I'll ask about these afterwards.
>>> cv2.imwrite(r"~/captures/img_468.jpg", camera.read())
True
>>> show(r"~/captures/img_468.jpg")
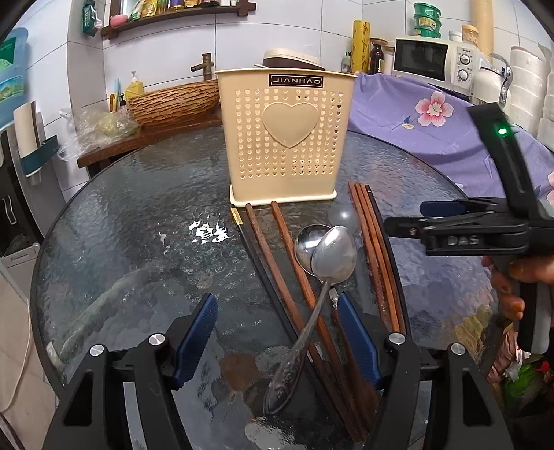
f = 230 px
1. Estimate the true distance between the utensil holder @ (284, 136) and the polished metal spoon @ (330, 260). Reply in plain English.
Estimated: 5.2 inches.
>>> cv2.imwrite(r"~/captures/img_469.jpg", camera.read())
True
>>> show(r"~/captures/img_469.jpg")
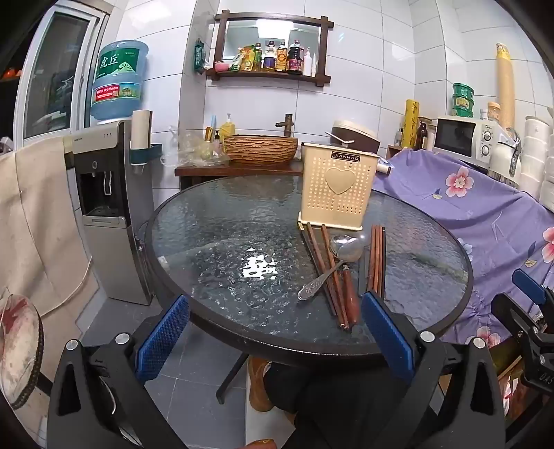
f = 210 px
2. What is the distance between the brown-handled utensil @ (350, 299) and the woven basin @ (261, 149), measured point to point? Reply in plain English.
I'd say 32.8 inches.
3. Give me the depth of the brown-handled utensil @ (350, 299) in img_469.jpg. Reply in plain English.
8.7 inches, roughly.
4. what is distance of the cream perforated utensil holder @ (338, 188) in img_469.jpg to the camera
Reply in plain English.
14.9 inches.
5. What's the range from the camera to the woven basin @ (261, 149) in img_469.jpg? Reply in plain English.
About 35.6 inches from the camera.
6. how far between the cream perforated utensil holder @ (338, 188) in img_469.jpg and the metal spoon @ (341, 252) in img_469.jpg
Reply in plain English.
Looks like 5.2 inches.
